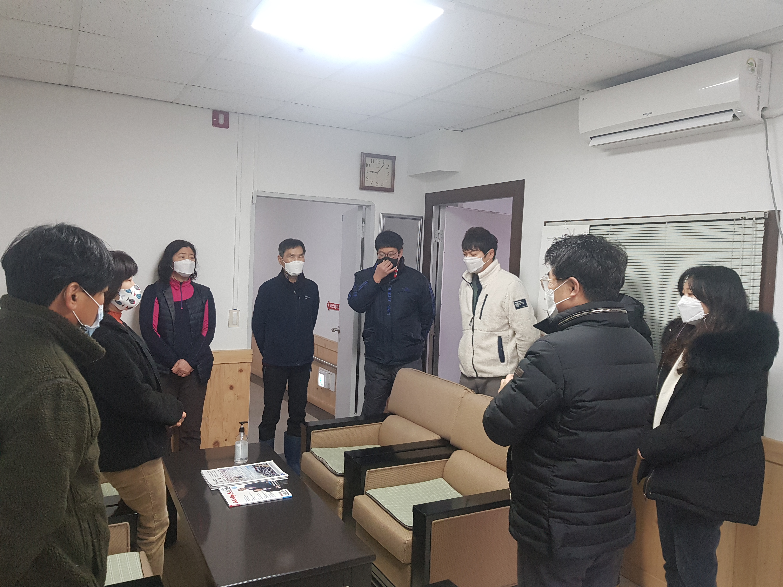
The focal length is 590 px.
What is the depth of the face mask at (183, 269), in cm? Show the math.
Opposite edges: (172, 267), (195, 267)
True span ≈ 13.9 cm
Span in the image = 195 − 172 = 23 px
Depth = focal length × true span / span in the image = 590 × 13.9 / 23 = 356.6 cm
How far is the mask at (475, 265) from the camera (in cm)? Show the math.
Opposite edges: (464, 262), (485, 262)
True span ≈ 12.4 cm
Span in the image = 485 − 464 = 21 px
Depth = focal length × true span / span in the image = 590 × 12.4 / 21 = 348.4 cm
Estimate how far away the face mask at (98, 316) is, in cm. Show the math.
Opposite edges: (81, 286), (90, 336)
True span ≈ 11.9 cm
Span in the image = √((90 − 81)² + (336 − 286)²) = 51 px
Depth = focal length × true span / span in the image = 590 × 11.9 / 51 = 137.7 cm
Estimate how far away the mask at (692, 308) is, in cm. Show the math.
Opposite edges: (692, 296), (692, 324)
True span ≈ 10.8 cm
Span in the image = 324 − 296 = 28 px
Depth = focal length × true span / span in the image = 590 × 10.8 / 28 = 227.6 cm
